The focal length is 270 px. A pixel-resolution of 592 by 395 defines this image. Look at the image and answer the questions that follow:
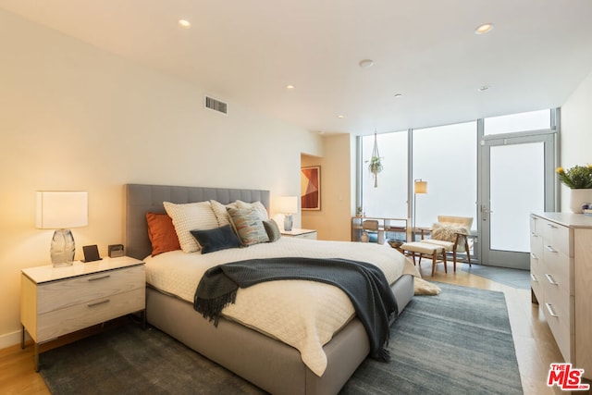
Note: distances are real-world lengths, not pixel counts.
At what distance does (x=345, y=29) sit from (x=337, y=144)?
4.00 meters

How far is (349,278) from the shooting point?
1971mm

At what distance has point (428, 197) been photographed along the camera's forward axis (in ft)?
18.7

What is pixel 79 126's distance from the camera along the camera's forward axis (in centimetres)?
259

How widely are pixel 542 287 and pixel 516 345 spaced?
2.06ft

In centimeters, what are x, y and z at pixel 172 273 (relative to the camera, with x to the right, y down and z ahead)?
(-108, 66, 237)

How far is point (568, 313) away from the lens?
5.60 ft

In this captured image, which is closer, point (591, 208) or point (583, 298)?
point (583, 298)

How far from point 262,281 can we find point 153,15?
2.29 meters

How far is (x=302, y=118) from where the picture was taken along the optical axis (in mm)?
5090

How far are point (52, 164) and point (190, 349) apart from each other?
79.9 inches

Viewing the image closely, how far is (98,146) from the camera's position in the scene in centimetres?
271

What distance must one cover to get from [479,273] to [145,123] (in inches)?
212

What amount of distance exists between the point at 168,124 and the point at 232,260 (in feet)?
6.33

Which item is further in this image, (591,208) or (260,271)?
(591,208)

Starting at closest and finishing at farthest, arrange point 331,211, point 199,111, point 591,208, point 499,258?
point 591,208
point 199,111
point 499,258
point 331,211

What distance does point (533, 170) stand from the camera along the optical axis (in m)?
4.68

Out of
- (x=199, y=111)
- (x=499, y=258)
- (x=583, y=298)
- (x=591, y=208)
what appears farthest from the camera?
(x=499, y=258)

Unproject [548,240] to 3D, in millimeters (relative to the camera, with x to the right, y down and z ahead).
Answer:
(2095, 354, 2262)

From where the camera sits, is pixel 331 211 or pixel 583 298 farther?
pixel 331 211

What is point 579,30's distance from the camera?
7.87 feet

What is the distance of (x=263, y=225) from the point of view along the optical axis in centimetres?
351

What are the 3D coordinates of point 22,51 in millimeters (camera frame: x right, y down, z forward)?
(-2285, -1222, 2275)
